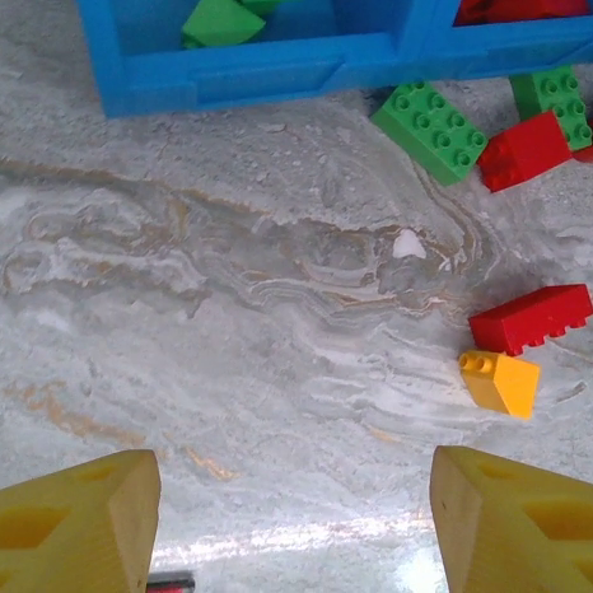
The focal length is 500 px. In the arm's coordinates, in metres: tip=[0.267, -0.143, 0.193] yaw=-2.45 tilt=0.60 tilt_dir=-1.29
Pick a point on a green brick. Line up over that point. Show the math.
Green brick: at (416, 116)
Spot straight below the gripper: (204, 385)
Error right in the picture ~ 0.115 m
Error up in the picture ~ 0.150 m
Picture right, in the arm's axes = (cos(yaw), sin(yaw)) = (cos(-2.45), sin(-2.45)) = (-0.770, -0.638)
Picture up, in the arm's axes = (-sin(yaw), cos(yaw)) = (0.638, -0.770)
Move = error right * picture right + error up * picture up = 0.115 * (-0.770, -0.638) + 0.150 * (0.638, -0.770) = (0.007, -0.189) m
Target = tip + move = (0.267, -0.143) + (0.007, -0.189) = (0.274, -0.332) m
Distance to move = sqrt(0.007**2 + (-0.189)**2) = 0.189 m
Lined up already (within 0.02 m)? 0.189 >= 0.02, so no
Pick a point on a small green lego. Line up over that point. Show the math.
Small green lego: at (219, 20)
Spot straight below the gripper: (204, 385)
Error right in the picture ~ 0.000 m
Error up in the picture ~ 0.179 m
Picture right, in the arm's axes = (cos(yaw), sin(yaw)) = (cos(-2.45), sin(-2.45)) = (-0.770, -0.638)
Picture up, in the arm's axes = (-sin(yaw), cos(yaw)) = (0.638, -0.770)
Move = error right * picture right + error up * picture up = 0.000 * (-0.770, -0.638) + 0.179 * (0.638, -0.770) = (0.114, -0.138) m
Target = tip + move = (0.267, -0.143) + (0.114, -0.138) = (0.381, -0.281) m
Distance to move = sqrt(0.114**2 + (-0.138)**2) = 0.179 m
Lined up already (within 0.02 m)? 0.179 >= 0.02, so no
